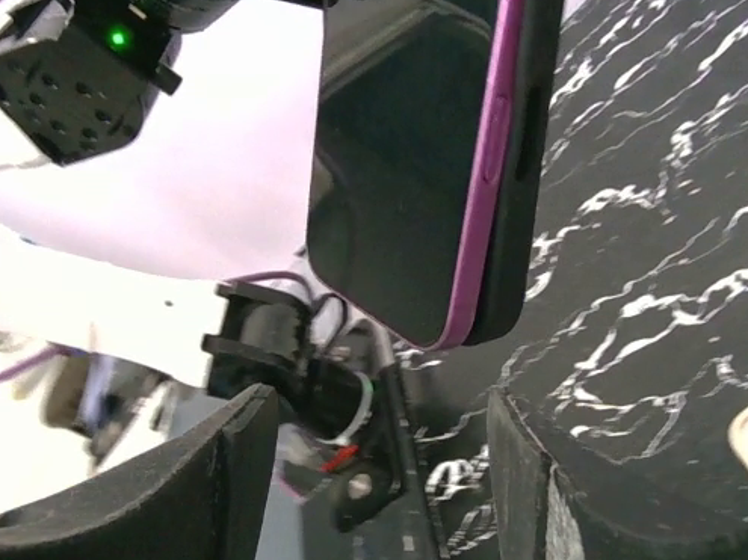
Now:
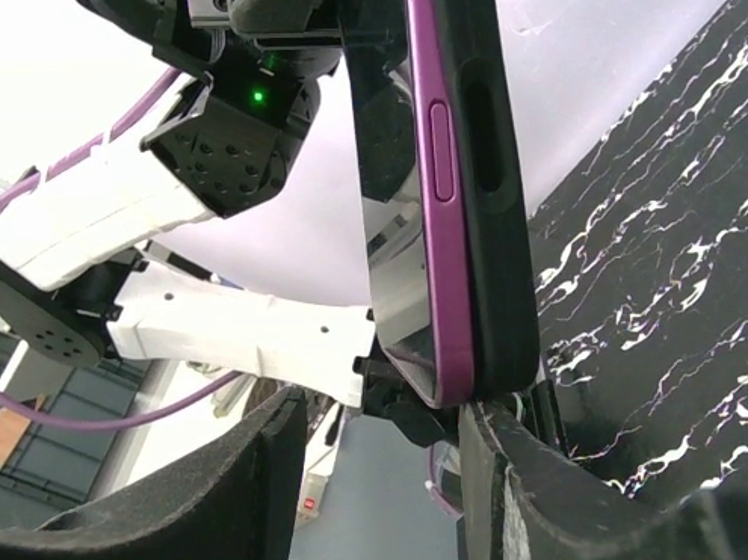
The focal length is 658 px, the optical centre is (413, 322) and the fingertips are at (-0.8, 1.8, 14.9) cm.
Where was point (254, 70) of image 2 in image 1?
[122, 6]
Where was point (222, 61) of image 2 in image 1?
out of view
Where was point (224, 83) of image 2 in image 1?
[82, 12]
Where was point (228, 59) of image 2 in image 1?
out of view
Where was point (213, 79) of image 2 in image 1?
[74, 4]
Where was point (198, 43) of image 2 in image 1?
out of view
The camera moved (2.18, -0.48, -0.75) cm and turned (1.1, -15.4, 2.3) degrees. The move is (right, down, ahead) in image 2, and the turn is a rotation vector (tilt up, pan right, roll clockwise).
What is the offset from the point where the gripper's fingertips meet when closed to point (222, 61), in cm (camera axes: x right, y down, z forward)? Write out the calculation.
Same point in image 1: out of view, so can't triangulate
Depth ~ 29.7 cm
Right of the camera = (x - centre x) * depth / focal length = (222 - 413) * 29.7 / 658 = -8.6 cm
Down from the camera = (y - centre y) * depth / focal length = (61 - 322) * 29.7 / 658 = -11.8 cm
Offset = (right, down, depth) - fingertips = (-8.6, -11.8, 29.7) - (-0.8, 1.8, 14.9) = (-7.8, -13.6, 14.8) cm
Between the fingers? no
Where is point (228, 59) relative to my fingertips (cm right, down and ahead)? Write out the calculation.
Same point in image 1: out of view, so can't triangulate
Depth ~ 29.8 cm
Right of the camera = (x - centre x) * depth / focal length = (228 - 413) * 29.8 / 658 = -8.4 cm
Down from the camera = (y - centre y) * depth / focal length = (59 - 322) * 29.8 / 658 = -11.9 cm
Offset = (right, down, depth) - fingertips = (-8.4, -11.9, 29.8) - (-0.8, 1.8, 14.9) = (-7.6, -13.7, 14.9) cm
Between the fingers? no
